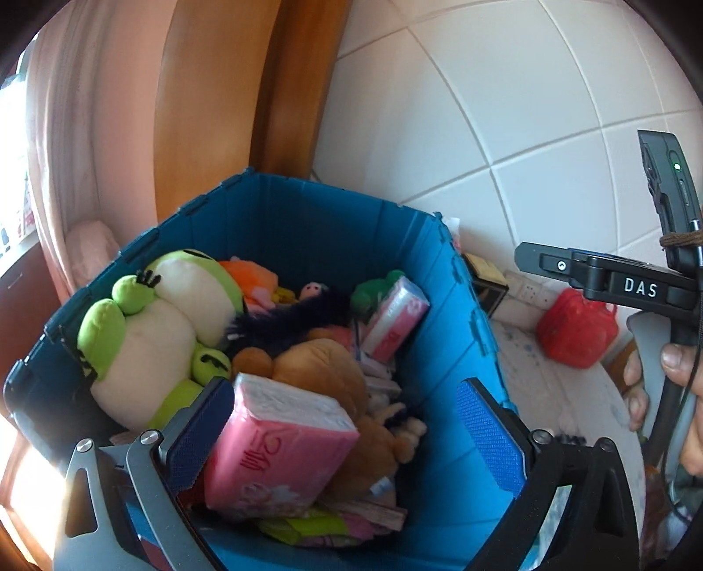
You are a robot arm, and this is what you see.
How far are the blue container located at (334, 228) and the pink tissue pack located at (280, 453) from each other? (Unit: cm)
I'd say 47.0 centimetres.
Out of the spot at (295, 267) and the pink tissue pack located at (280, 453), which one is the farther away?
Looks like the spot at (295, 267).
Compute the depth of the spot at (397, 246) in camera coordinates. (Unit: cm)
It's roughly 56.3 centimetres from the lens.
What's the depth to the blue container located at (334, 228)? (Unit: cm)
I'd estimate 55.1 centimetres.
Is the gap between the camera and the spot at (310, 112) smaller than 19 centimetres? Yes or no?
no
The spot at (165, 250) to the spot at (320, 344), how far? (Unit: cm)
Just about 22.0 centimetres.
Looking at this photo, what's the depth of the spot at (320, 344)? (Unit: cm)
The camera is 26.9 centimetres from the spot at (320, 344).
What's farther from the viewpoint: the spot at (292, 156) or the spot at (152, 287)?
My answer is the spot at (292, 156).
